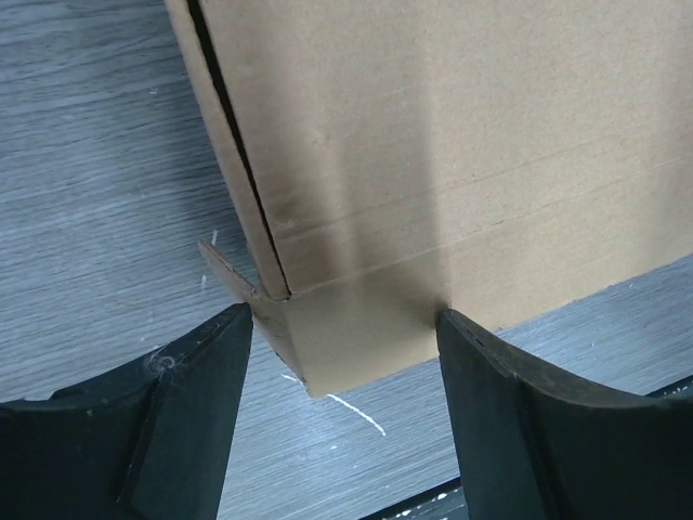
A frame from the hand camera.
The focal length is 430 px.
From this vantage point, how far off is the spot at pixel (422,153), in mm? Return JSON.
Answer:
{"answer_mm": 117}
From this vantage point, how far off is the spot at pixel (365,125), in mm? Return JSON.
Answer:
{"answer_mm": 108}
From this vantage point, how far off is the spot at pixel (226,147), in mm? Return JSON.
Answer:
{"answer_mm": 102}
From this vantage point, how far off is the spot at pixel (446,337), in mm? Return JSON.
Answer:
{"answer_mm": 133}
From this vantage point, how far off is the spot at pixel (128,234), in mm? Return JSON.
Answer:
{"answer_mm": 158}
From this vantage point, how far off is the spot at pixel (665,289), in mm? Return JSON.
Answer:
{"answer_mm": 276}
